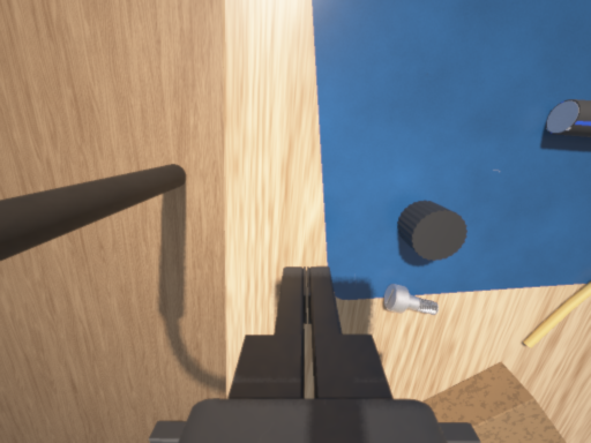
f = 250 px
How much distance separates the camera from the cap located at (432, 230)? around 15 cm
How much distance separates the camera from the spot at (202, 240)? around 106 cm
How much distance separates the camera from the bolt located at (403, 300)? around 17 cm
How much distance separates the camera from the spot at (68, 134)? around 93 cm
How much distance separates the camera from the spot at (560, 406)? around 22 cm
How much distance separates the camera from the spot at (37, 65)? around 86 cm
